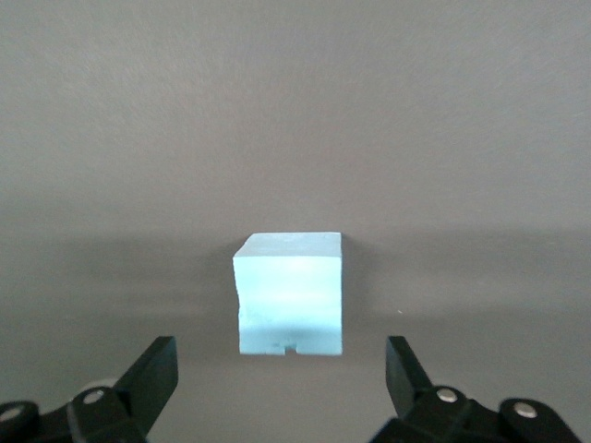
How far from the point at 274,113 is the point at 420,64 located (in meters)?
0.100

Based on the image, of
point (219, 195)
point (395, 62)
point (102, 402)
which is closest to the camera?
point (102, 402)

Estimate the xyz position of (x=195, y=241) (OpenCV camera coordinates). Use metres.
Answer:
(-0.075, 0.014, 0.262)

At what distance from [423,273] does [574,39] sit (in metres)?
0.176

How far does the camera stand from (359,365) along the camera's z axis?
10.78 inches

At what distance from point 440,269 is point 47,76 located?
30.6cm

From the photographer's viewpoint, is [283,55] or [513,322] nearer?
[283,55]

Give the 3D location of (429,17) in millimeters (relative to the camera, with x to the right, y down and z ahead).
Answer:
(83, -130, 224)

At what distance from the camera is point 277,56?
0.234 meters

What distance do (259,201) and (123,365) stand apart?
6.89 inches

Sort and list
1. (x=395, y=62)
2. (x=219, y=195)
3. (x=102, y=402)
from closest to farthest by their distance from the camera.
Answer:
(x=102, y=402) < (x=395, y=62) < (x=219, y=195)

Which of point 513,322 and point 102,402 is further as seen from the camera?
point 513,322

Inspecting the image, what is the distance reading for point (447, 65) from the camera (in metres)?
0.229

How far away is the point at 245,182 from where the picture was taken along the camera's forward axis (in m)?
0.251

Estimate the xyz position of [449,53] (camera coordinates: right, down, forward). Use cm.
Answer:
(9.7, -10.9, 22.8)

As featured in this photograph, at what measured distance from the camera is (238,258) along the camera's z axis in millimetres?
200

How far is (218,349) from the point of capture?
0.911 feet

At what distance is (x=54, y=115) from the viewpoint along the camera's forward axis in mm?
249

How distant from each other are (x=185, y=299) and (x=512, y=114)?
26.3cm

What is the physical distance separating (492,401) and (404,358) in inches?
8.06

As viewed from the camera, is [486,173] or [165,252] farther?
[165,252]

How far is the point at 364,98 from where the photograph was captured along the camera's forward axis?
0.236 metres

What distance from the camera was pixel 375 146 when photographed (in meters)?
0.241
